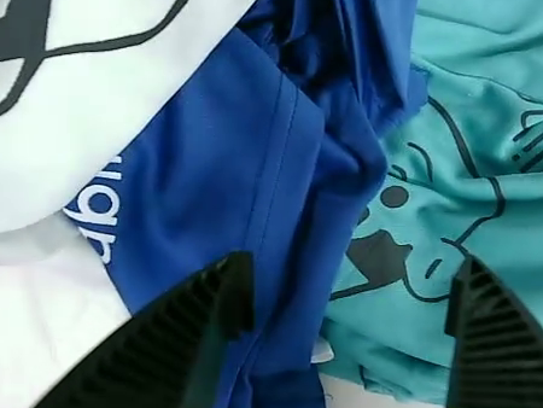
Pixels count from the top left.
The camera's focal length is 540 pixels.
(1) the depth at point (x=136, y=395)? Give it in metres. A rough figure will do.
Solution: In this image, the depth of point (x=136, y=395) is roughly 0.09 metres.
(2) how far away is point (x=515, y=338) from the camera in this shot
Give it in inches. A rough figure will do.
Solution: The camera sees point (x=515, y=338) at a depth of 4 inches.
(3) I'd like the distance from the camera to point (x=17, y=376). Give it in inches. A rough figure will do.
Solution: Point (x=17, y=376) sits 9 inches from the camera.
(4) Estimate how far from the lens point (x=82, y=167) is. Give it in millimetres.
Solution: From the viewpoint of this photo, point (x=82, y=167) is 161 millimetres away.
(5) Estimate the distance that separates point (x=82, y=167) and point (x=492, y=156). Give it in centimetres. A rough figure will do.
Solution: Point (x=82, y=167) and point (x=492, y=156) sit about 15 centimetres from each other.
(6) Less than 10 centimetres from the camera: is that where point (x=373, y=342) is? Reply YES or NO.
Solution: NO
